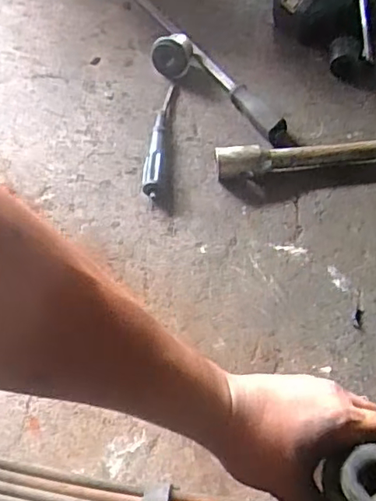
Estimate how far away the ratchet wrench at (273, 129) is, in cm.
77.1
